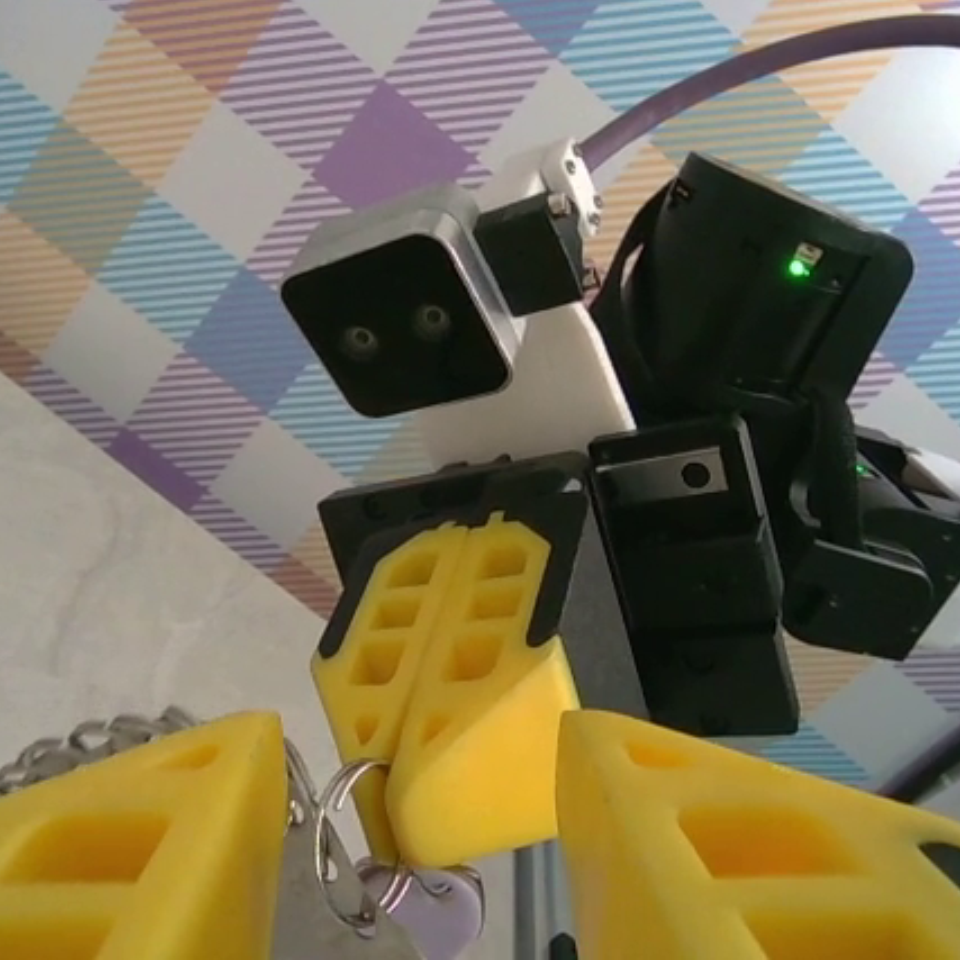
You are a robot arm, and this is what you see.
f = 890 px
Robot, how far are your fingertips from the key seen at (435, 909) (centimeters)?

about 6.9 centimeters

